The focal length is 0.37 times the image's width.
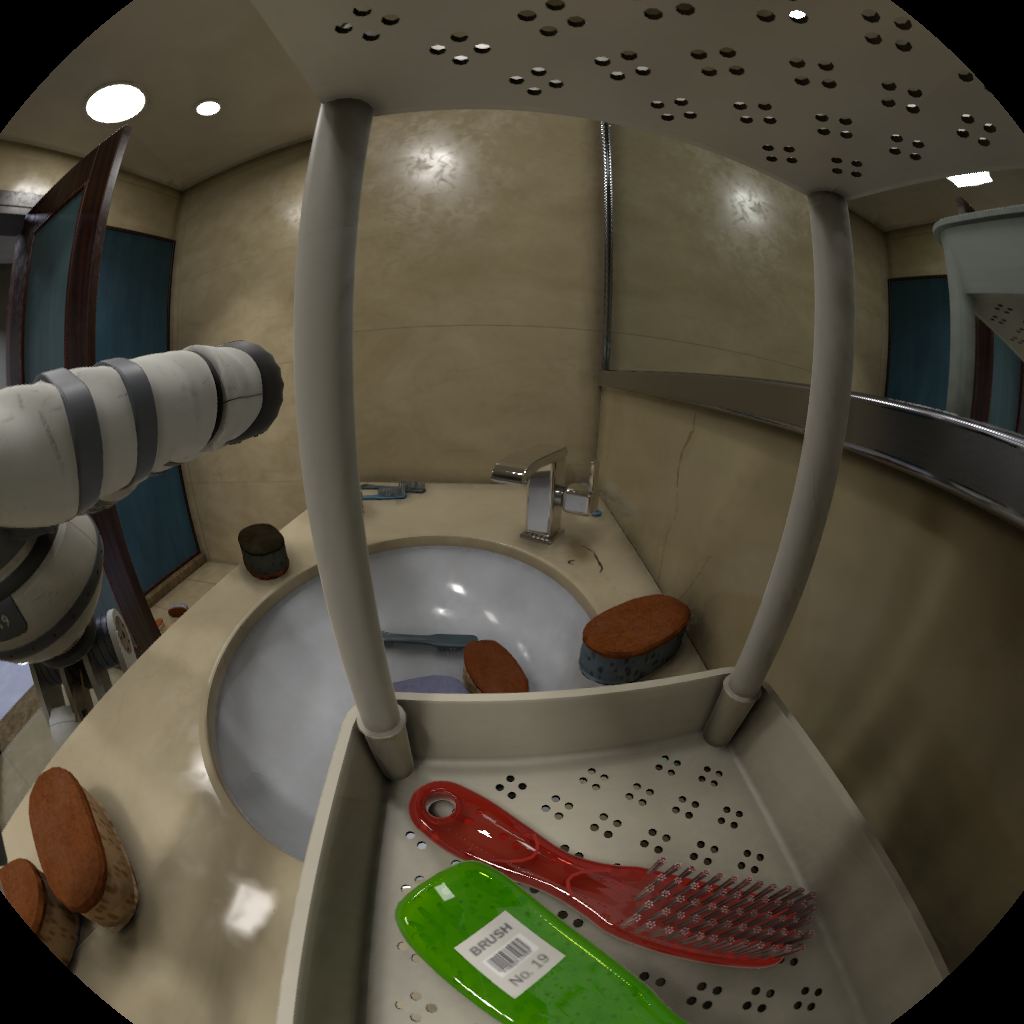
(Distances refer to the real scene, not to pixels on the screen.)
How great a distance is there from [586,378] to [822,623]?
0.67m

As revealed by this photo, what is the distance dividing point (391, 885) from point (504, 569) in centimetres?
46.8

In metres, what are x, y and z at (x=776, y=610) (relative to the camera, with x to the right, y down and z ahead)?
(0.111, 0.042, 0.132)

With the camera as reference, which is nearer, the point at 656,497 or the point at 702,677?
the point at 702,677

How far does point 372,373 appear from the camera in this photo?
2.418 feet

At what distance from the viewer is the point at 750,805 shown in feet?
0.40

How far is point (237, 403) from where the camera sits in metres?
0.19

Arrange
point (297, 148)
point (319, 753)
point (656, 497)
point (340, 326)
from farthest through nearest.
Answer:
point (297, 148) → point (656, 497) → point (319, 753) → point (340, 326)

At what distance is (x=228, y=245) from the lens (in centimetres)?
127.7

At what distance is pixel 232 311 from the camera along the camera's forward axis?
141.8 centimetres

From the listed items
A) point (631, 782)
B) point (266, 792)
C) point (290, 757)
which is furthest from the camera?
point (290, 757)

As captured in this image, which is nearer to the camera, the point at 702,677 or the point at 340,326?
the point at 340,326

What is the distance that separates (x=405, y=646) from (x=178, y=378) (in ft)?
1.43

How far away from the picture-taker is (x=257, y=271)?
135.4cm

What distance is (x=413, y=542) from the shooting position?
1.864ft

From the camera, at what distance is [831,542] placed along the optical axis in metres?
0.17

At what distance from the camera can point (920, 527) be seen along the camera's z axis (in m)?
0.10

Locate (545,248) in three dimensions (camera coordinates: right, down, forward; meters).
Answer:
(0.068, -0.531, 0.647)

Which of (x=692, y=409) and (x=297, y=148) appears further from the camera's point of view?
(x=297, y=148)

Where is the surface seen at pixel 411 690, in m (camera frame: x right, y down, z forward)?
(-0.111, 0.197, 0.384)

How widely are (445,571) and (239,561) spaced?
2073 millimetres

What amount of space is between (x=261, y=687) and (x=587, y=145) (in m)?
1.09

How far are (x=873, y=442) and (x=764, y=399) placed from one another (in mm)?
103
